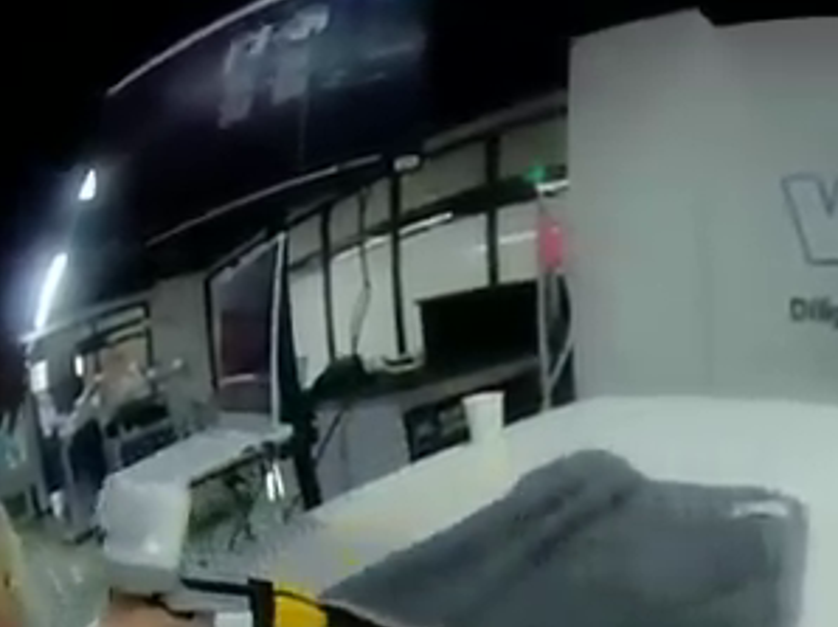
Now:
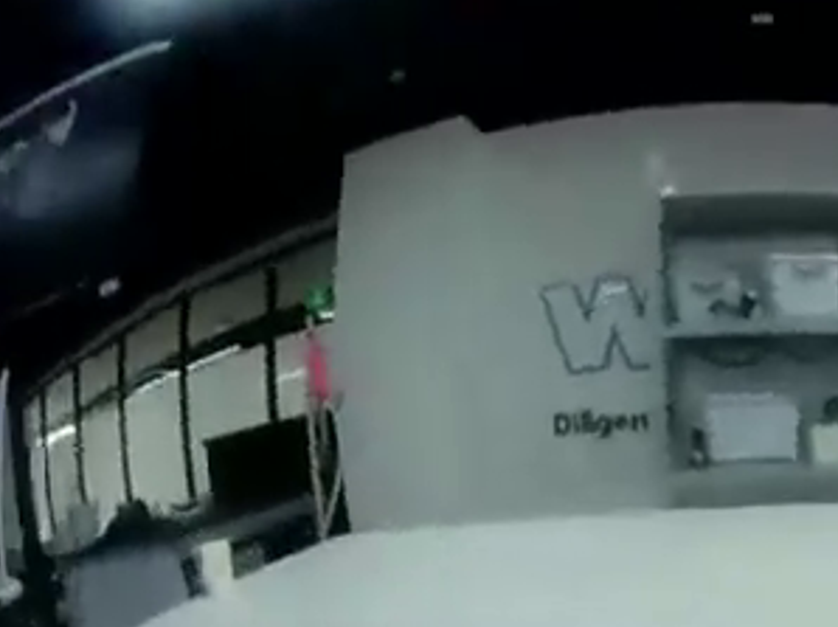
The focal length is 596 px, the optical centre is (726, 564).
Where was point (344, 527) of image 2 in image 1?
[569, 389]
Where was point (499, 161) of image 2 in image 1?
[736, 54]
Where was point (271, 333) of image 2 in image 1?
[491, 203]
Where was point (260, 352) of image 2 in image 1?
[480, 220]
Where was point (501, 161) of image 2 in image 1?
[739, 54]
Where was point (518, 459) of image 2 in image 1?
[752, 339]
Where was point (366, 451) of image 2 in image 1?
[599, 318]
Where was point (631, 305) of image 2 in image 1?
out of view
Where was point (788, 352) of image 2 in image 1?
out of view
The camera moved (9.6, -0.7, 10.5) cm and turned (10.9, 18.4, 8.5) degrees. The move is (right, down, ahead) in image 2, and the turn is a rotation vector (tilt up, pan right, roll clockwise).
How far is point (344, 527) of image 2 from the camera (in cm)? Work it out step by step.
Match in image 1: (569, 389)
Lens distortion: too large to triangulate
Estimated depth ≈ 253.8 cm
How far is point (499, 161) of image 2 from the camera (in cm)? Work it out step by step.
Match in image 1: (736, 54)
Lens distortion: too large to triangulate
Estimated depth ≈ 231.5 cm
